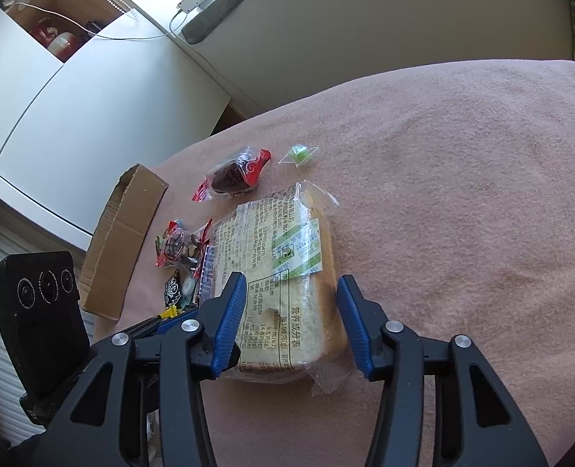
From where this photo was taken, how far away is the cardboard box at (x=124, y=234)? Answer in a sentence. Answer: In camera coordinates, the cardboard box at (x=124, y=234) has a depth of 30.6 centimetres.
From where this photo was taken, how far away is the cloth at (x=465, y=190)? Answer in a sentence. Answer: In camera coordinates, the cloth at (x=465, y=190) has a depth of 11.2 centimetres.
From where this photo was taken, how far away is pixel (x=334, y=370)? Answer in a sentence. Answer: In camera coordinates, pixel (x=334, y=370) has a depth of 10.8 centimetres.
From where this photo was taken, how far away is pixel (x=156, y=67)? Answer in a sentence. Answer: In camera coordinates, pixel (x=156, y=67) has a depth of 51.0 centimetres.
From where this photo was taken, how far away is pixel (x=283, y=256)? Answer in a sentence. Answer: In camera coordinates, pixel (x=283, y=256) has a depth of 12.2 centimetres.
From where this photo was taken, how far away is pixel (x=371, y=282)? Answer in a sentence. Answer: In camera coordinates, pixel (x=371, y=282) has a depth of 12.7 centimetres.
